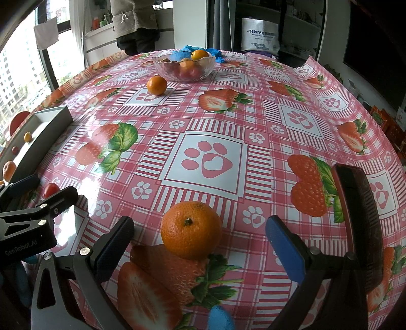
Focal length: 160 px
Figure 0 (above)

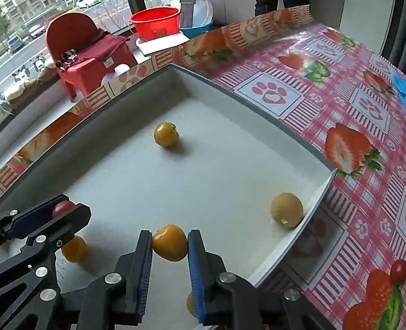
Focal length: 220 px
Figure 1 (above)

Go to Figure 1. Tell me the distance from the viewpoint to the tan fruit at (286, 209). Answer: 6.0 inches.
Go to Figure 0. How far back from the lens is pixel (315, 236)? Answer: 4.0 inches.
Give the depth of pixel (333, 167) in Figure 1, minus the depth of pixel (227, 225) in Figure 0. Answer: 1.8 inches.
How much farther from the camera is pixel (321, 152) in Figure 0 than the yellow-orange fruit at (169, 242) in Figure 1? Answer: 2.2 inches.
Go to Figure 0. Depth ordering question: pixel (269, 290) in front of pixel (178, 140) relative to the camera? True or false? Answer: True.
